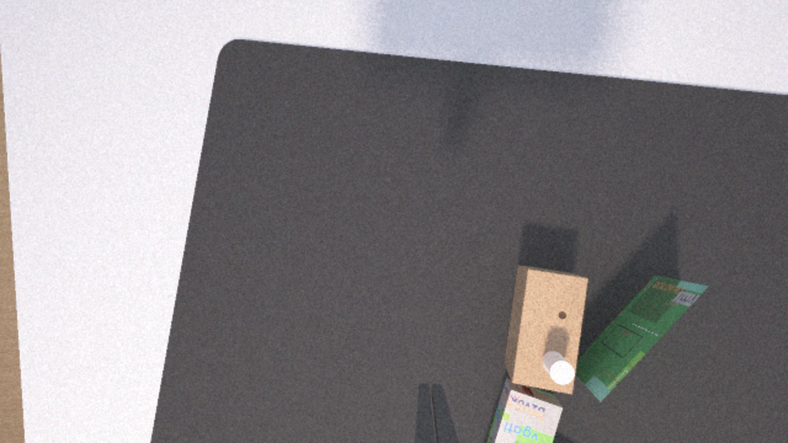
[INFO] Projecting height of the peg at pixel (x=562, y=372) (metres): 0.020m
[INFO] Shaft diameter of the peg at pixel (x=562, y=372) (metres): 0.013m
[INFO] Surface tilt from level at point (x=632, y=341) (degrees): 90 deg
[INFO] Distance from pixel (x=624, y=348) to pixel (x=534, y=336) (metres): 0.052m
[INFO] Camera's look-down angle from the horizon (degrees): 82 deg
